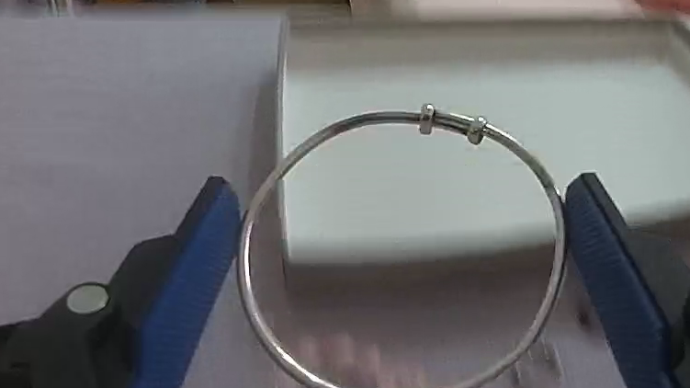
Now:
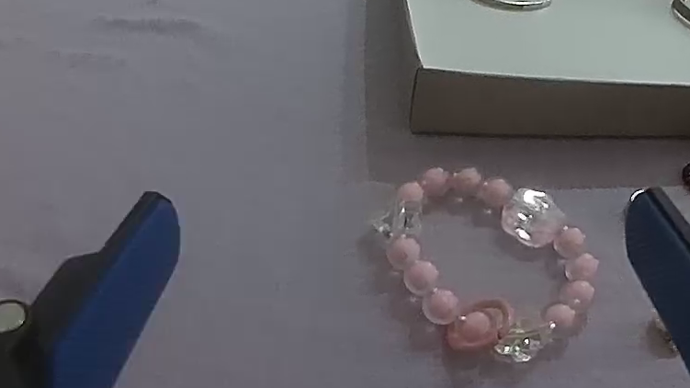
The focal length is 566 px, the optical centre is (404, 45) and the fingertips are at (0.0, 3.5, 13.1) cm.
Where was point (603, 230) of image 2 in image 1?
out of view
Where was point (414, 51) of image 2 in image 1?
[283, 239]
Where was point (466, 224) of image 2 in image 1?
out of view
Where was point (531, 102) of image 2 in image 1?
[398, 262]
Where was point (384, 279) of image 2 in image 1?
out of view
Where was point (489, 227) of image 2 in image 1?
out of view
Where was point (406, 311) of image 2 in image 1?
out of view
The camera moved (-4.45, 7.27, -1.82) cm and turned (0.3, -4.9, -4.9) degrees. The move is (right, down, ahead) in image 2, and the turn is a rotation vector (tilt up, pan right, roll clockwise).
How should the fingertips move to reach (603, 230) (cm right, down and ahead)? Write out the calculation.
Match in image 1: out of view, so can't triangulate
Estimated depth ~ 21.6 cm
Right of the camera ~ 8.3 cm
Down from the camera ~ 7.7 cm
Offset = (right, down, depth) - fingertips = (8.3, 7.7, 21.6) - (0.0, 3.5, 13.1) = (8.3, 4.2, 8.5) cm
Is that point where the fingertips would close? no
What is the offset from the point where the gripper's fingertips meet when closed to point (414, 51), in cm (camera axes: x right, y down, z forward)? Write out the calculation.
Match in image 1: (283, 239)
Lens distortion: small
Without the rotation = (283, 239) rotated by (-0.3, 4.9, 4.9) degrees = (317, 230)
Shift in y = 230 - 51 = 179 px
Pixels from centre = 230 - 45 = 185 px
Depth = (focal length * move down - pixels from centre * move ahead) / shift = (566 * 7.27 - 185 * (-1.82)) / 179 = (4114.82 - (-336.7)) / 179 = 4451.52 / 179 = 24.9 cm
Right of the camera = (x - centre x) * depth / focal length = (414 - 404) * 24.9 / 566 = 0.4 cm
Down from the camera = (y - centre y) * depth / focal length = (51 - 45) * 24.9 / 566 = 0.3 cm
Offset = (right, down, depth) - fingertips = (0.4, 0.3, 24.9) - (0.0, 3.5, 13.1) = (0.4, -3.2, 11.8) cm
Is that point where the fingertips would close? no
